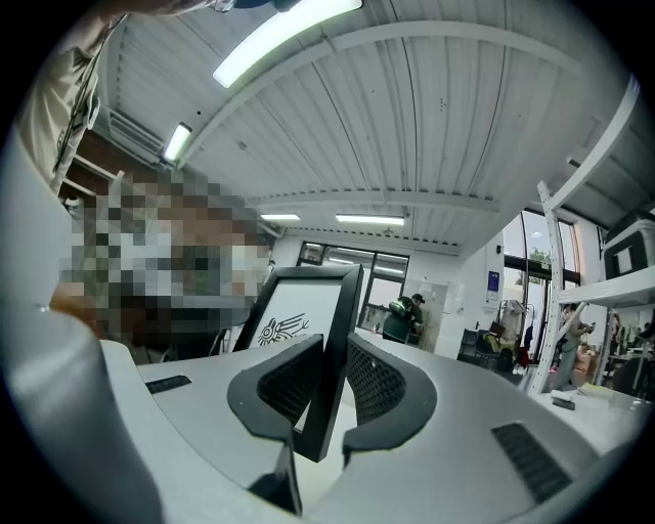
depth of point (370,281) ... 4.356 metres.
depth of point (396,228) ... 3.549 metres.
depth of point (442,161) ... 1.415 metres.
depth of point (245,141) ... 1.849 metres.
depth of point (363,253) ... 4.657 metres.
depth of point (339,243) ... 4.962 metres.
